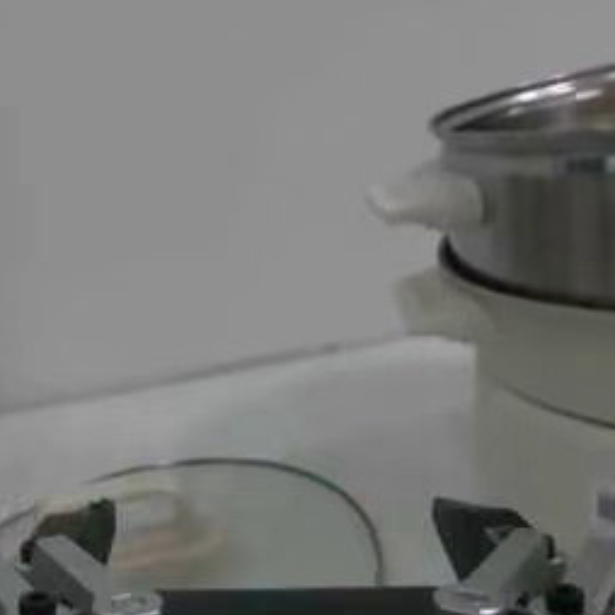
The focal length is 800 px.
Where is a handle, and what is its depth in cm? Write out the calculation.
Position in the image: (434, 197)
Edge pixels: (370, 210), (477, 187)
Size in pixels = √((477 − 370)² + (210 − 187)²) = 109 px
Actual size ≈ 5.0 cm
Depth = focal length × actual size ÷ size in pixels = 800 × 5.0 ÷ 109 = 36.7 cm
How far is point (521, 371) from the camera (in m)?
0.375
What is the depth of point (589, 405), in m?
0.348
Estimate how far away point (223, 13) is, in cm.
66.1
